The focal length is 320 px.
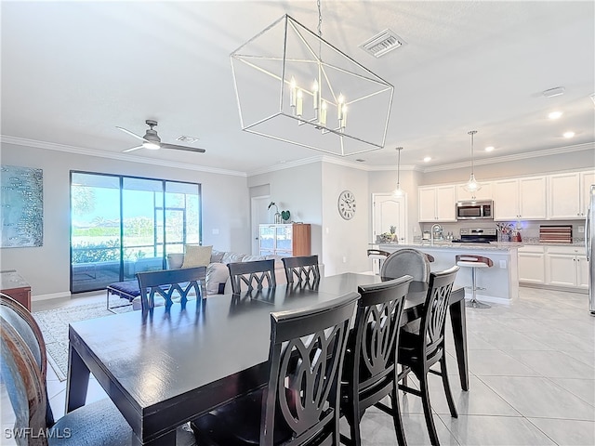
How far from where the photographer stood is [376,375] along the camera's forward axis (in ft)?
5.34

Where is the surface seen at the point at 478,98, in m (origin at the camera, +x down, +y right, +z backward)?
(-1.43, 2.07, -3.62)

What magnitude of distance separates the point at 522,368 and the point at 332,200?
15.4ft

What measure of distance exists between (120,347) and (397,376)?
144 cm

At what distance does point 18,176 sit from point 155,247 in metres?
2.61

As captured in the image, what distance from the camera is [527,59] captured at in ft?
9.09

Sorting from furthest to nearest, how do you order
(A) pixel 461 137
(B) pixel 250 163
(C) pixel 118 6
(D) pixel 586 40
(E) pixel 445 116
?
(B) pixel 250 163 → (A) pixel 461 137 → (E) pixel 445 116 → (D) pixel 586 40 → (C) pixel 118 6

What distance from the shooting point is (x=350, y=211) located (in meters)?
7.44

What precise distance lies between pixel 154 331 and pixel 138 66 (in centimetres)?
248

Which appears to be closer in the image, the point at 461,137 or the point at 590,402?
the point at 590,402

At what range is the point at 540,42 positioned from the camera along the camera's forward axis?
2.51 meters

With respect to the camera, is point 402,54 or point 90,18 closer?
point 90,18

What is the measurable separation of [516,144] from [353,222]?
3.48 meters

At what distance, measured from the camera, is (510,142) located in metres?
5.57

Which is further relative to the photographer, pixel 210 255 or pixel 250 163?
pixel 250 163

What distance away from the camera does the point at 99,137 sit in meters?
5.15

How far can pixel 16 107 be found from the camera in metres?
3.79

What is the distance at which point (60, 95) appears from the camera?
3465 mm

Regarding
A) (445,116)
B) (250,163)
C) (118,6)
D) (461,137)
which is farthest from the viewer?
(250,163)

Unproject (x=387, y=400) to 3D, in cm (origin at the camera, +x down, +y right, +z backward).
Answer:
(130, 66, -231)

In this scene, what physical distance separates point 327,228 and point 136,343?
5695 millimetres

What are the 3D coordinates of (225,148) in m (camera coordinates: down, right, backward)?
(-1.41, -1.35, -5.94)

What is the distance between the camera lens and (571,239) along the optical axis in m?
5.79
